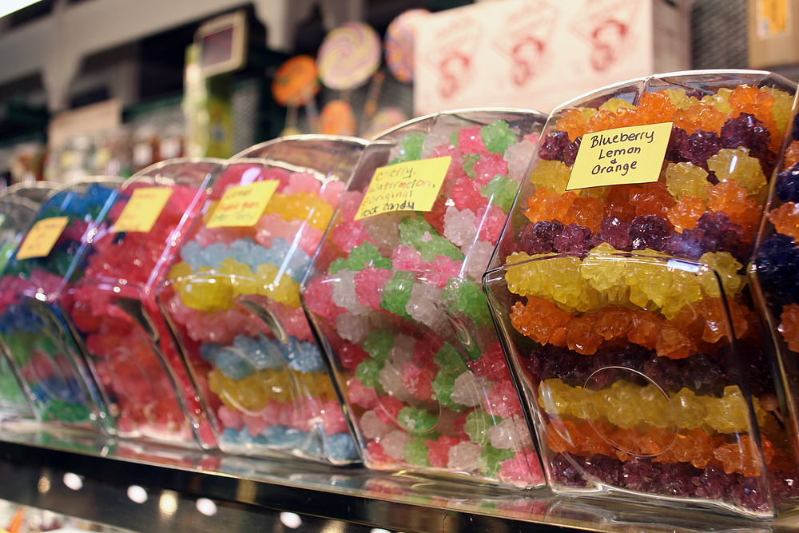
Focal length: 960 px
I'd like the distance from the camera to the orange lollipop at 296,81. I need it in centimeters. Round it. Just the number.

152

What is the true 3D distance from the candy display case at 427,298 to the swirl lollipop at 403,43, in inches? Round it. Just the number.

31

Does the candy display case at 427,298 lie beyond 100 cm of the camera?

no

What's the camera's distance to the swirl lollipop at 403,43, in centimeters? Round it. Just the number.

131

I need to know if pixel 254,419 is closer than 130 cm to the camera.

yes

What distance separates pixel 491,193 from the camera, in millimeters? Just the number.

622

